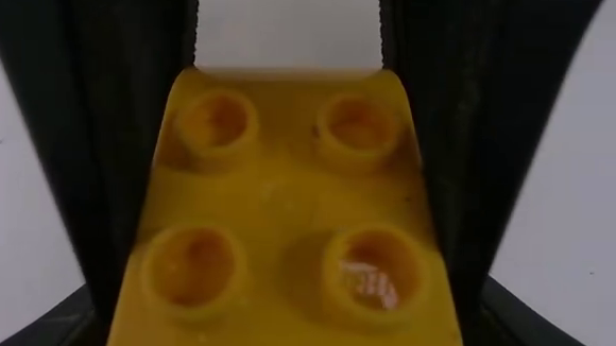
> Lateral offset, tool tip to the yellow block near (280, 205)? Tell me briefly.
Approximately 1 mm to the left.
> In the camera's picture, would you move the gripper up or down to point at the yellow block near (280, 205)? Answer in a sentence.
It's up.
